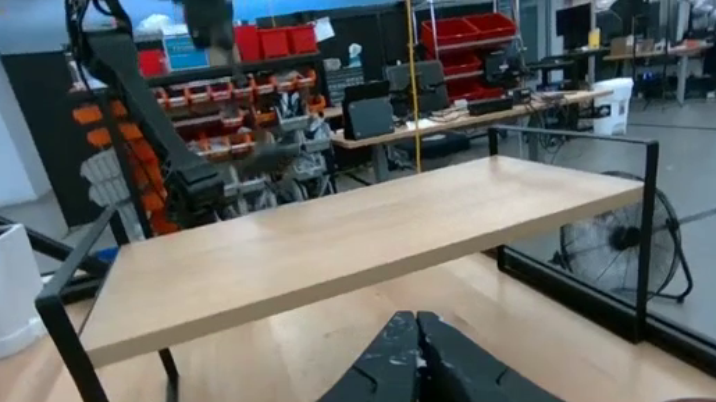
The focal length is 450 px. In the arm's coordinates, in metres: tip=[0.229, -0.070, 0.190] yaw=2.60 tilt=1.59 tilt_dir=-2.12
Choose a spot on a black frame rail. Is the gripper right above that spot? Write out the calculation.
Black frame rail: at (52, 298)
Going straight down, the gripper lands: below the picture
Error right in the picture ≈ -0.170 m
Error up in the picture ≈ 0.102 m
Picture right, in the arm's axes = (cos(yaw), sin(yaw)) = (cos(2.60), sin(2.60)) = (-0.857, 0.516)
Picture up, in the arm's axes = (-sin(yaw), cos(yaw)) = (-0.516, -0.857)
Move = error right · picture right + error up · picture up = -0.170 · (-0.857, 0.516) + 0.102 · (-0.516, -0.857) = (0.093, -0.175) m
New position = tip + move = (0.229, -0.070) + (0.093, -0.175) = (0.322, -0.245) m
Length of the move = √(0.093² + (-0.175)²) = 0.198 m
Lined up (within 0.02 m)? 0.198 ≥ 0.02, so no
